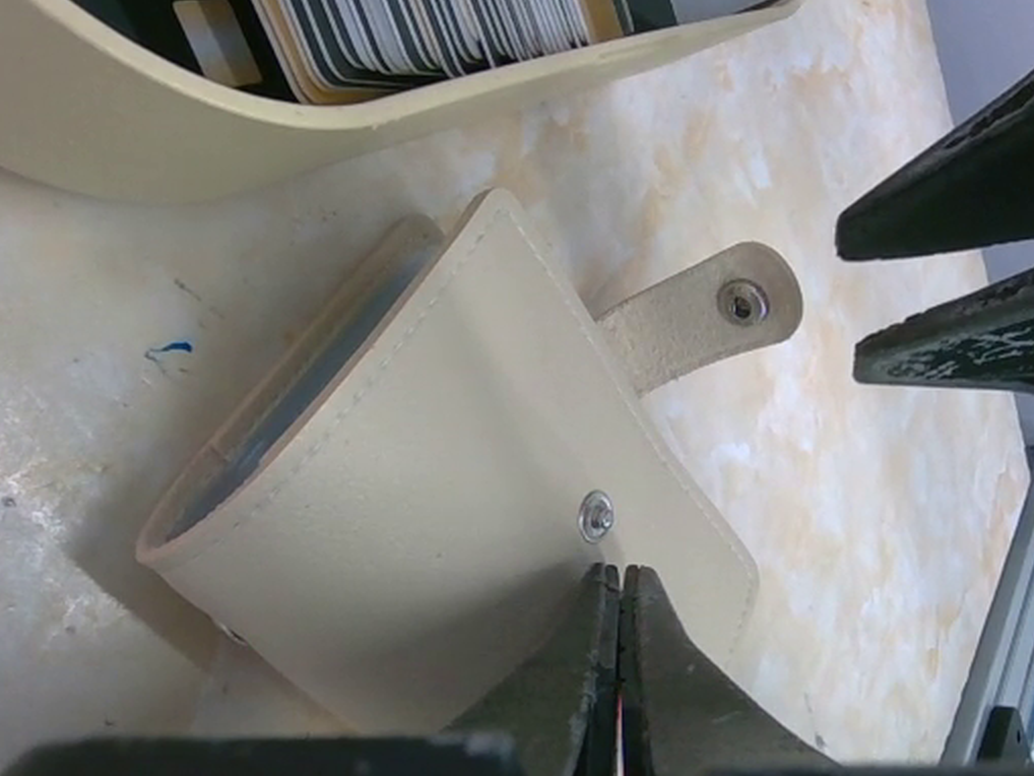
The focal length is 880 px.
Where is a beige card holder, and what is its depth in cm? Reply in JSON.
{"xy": [374, 531], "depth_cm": 11.7}
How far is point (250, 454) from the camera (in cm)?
12.4
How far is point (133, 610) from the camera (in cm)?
11.4
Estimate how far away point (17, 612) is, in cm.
10.4
